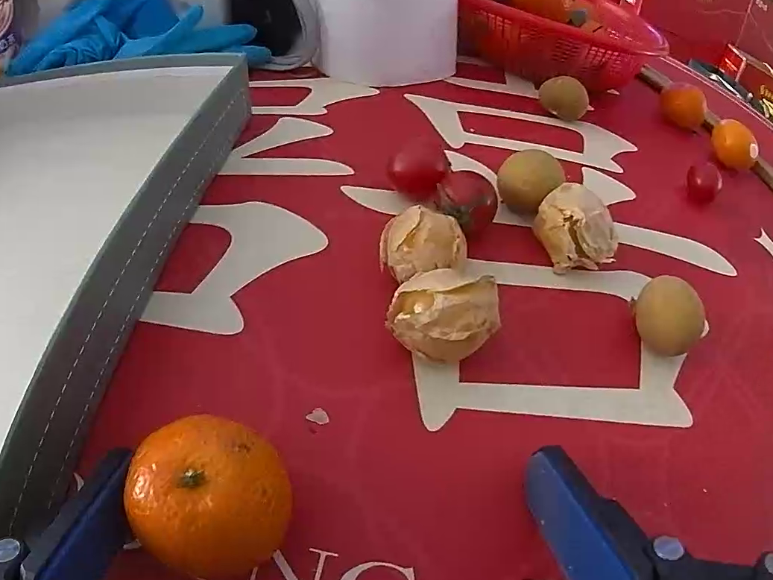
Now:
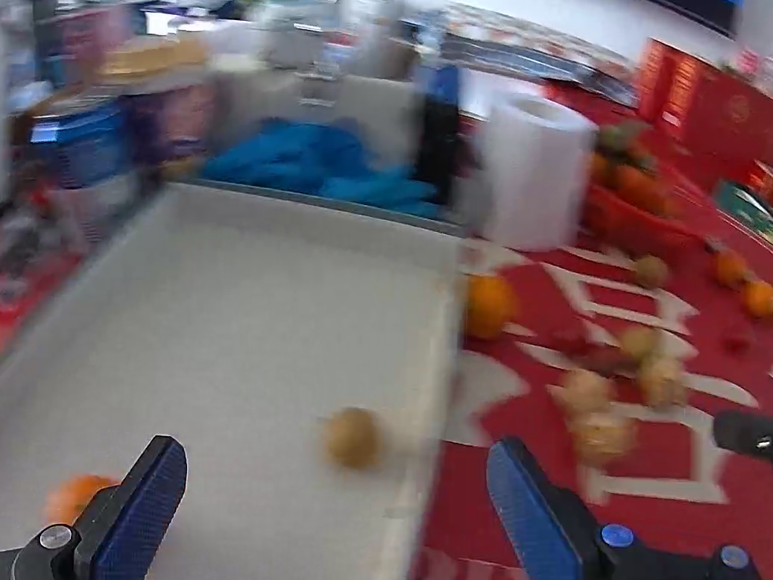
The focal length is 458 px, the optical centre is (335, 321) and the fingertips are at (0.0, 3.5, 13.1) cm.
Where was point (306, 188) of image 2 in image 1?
[94, 58]
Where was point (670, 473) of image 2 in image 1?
[591, 379]
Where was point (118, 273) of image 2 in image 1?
out of view
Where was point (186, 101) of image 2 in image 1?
out of view
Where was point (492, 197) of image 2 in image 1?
[322, 22]
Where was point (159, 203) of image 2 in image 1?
out of view
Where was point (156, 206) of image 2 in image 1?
out of view
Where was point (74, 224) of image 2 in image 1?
out of view
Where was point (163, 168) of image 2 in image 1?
out of view
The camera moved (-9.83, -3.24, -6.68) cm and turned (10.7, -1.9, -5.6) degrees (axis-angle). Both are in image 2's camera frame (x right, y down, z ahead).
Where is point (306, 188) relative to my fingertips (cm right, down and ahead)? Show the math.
Match in image 1: (94, 58)
Lens distortion: too large to triangulate
Estimated depth ≈ 30.9 cm
Right of the camera ≈ -2.0 cm
Down from the camera ≈ -9.2 cm
Offset = (right, down, depth) − fingertips = (-2.0, -9.2, 30.9) − (0.0, 3.5, 13.1) = (-2.0, -12.7, 17.8) cm
Between the fingers? no
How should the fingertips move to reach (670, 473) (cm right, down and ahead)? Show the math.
Match in image 1: (591, 379)
Lens distortion: too large to triangulate
Estimated depth ≈ 18.5 cm
Right of the camera ≈ 17.7 cm
Down from the camera ≈ 8.0 cm
Offset = (right, down, depth) − fingertips = (17.7, 8.0, 18.5) − (0.0, 3.5, 13.1) = (17.7, 4.5, 5.4) cm
Between the fingers? no
